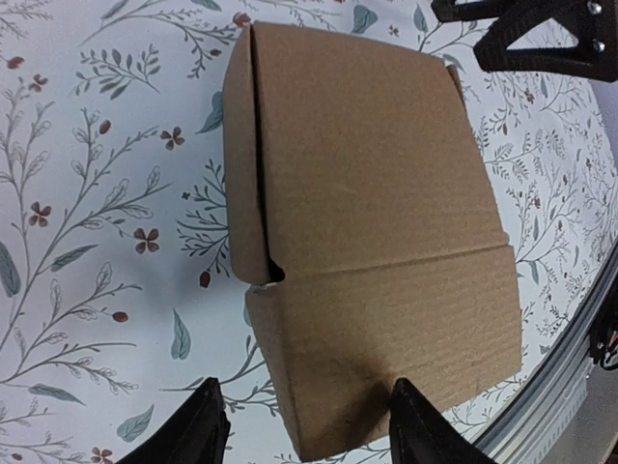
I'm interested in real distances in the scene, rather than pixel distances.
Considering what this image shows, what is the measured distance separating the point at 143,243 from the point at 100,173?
0.04 metres

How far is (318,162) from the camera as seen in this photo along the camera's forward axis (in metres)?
0.10

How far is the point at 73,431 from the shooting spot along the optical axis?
129 millimetres

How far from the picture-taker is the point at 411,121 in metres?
0.12

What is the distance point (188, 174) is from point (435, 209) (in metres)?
0.12

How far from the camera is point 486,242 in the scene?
119mm

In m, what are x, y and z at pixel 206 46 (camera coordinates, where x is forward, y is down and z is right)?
(0.166, -0.104, -0.058)

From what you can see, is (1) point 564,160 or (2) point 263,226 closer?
(2) point 263,226

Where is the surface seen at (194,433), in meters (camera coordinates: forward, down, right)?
(0.066, 0.050, -0.027)

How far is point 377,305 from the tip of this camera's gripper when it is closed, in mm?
36

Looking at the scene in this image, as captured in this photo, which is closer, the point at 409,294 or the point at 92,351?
the point at 409,294

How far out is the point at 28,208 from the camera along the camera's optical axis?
13.0cm

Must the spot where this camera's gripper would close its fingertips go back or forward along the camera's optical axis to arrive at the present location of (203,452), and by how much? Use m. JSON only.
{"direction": "back", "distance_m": 0.019}

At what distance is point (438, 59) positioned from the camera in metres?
0.14

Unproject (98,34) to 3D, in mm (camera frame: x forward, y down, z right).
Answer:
(144, -112, -121)

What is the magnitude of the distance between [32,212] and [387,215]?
0.17 meters

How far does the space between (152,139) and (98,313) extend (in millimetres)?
94

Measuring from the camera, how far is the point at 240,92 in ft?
0.38

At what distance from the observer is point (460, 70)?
237 mm

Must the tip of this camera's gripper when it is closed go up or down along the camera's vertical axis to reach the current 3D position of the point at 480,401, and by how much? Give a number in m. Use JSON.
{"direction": "down", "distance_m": 0.099}

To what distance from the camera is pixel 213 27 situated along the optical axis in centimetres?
16.8

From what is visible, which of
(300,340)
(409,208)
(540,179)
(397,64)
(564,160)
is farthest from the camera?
(564,160)

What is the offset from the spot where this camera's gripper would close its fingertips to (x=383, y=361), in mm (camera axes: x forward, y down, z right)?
(1, -11, 24)

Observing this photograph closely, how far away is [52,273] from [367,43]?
7.44 inches

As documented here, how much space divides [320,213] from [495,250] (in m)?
0.08

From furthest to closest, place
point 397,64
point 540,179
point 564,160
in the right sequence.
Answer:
point 564,160 → point 540,179 → point 397,64
